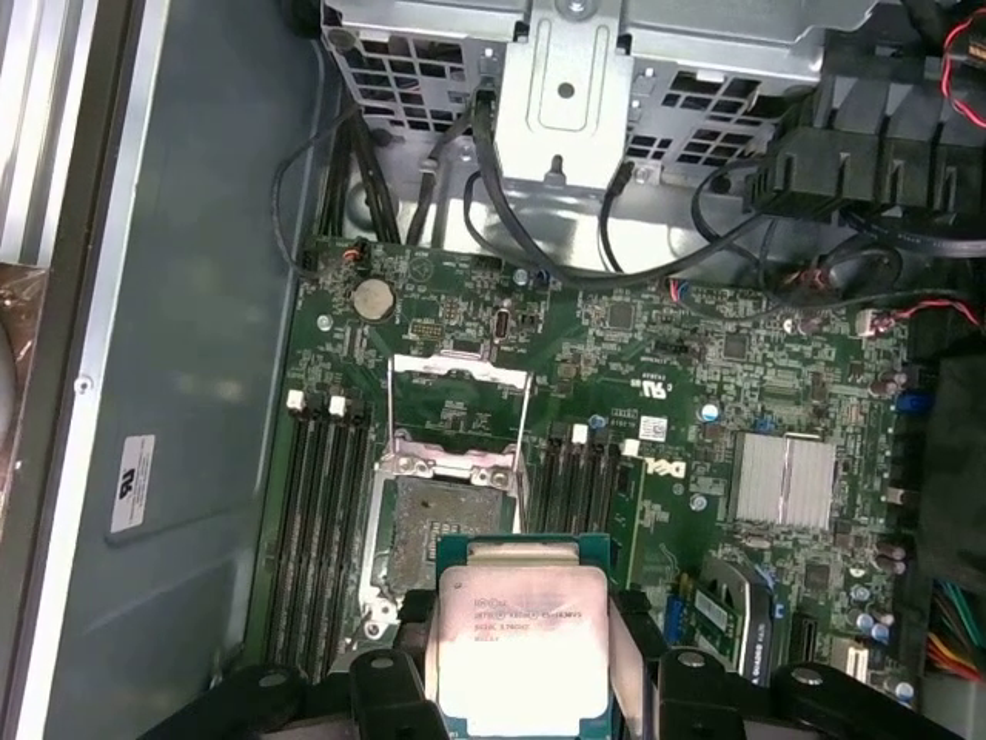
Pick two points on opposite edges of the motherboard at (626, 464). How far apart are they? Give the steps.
True size ≈ 30.2 cm
Edges: (272, 457), (887, 470)
Size in pixels = √((887 − 272)² + (470 − 457)²) = 615 px
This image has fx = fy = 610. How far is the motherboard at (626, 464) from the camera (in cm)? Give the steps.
Depth = focal length × true size / size in pixels = 610 × 30.2 / 615 = 30.0 cm
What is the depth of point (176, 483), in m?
0.221
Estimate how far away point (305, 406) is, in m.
0.293
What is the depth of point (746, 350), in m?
0.301
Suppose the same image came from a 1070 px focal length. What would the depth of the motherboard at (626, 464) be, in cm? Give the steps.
Depth = focal length × true size / size in pixels = 1070 × 30.2 / 615 = 52.5 cm
